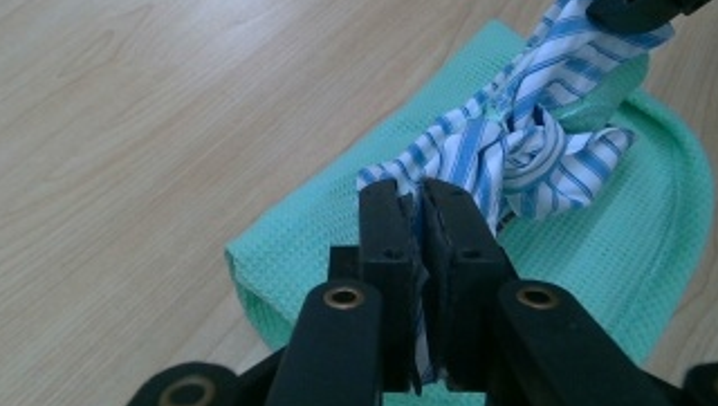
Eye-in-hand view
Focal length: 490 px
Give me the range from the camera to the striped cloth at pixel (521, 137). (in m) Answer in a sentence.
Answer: The photo places the striped cloth at pixel (521, 137) at a depth of 0.144 m.
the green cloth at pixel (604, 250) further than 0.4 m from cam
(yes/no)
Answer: No
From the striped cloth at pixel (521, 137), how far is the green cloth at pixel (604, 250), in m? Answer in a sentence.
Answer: The green cloth at pixel (604, 250) lies at a distance from the striped cloth at pixel (521, 137) of about 0.066 m.
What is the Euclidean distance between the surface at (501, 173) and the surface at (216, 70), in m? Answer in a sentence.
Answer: Between the surface at (501, 173) and the surface at (216, 70), the distance is 0.157 m.
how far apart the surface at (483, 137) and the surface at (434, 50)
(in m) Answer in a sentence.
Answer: Between the surface at (483, 137) and the surface at (434, 50), the distance is 0.108 m.
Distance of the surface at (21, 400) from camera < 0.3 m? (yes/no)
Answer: Yes
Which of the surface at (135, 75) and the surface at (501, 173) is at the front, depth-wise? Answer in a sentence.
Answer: Of the surface at (135, 75) and the surface at (501, 173), nearest the camera position is the surface at (501, 173).
